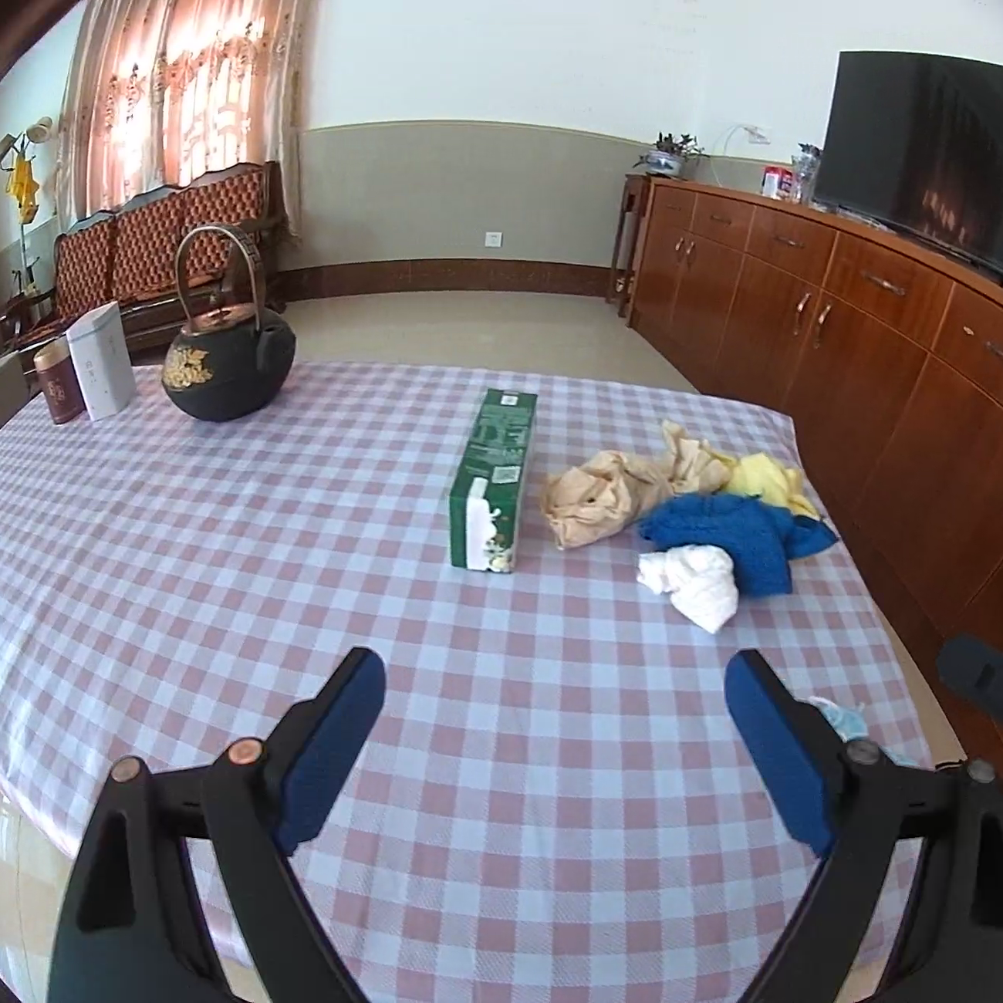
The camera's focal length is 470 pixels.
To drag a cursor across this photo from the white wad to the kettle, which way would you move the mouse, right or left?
Left.
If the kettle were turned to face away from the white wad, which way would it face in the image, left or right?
Left.
